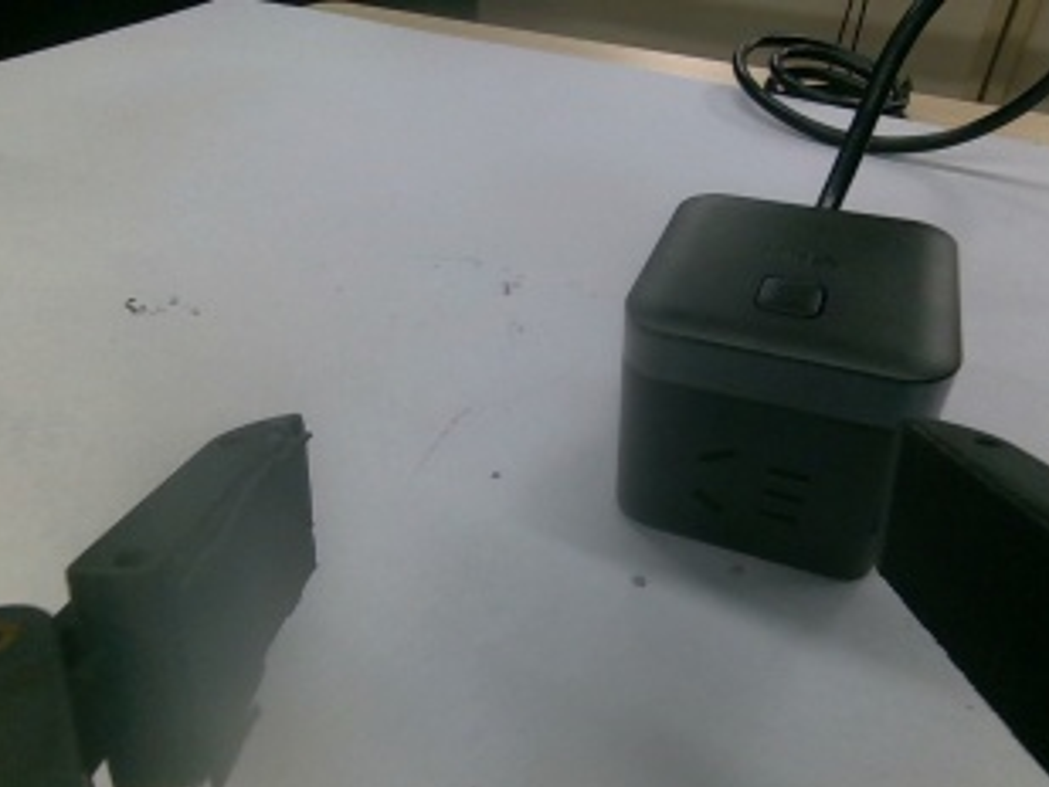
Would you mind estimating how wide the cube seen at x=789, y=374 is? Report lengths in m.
around 0.055 metres
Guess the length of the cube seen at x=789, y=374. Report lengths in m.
around 0.079 metres
